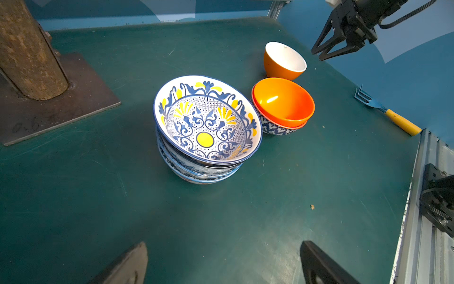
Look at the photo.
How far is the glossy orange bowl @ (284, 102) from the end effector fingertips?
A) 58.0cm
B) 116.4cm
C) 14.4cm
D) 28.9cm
D) 28.9cm
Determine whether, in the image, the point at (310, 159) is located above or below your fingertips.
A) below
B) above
B) above
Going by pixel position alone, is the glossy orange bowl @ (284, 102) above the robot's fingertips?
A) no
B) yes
B) yes
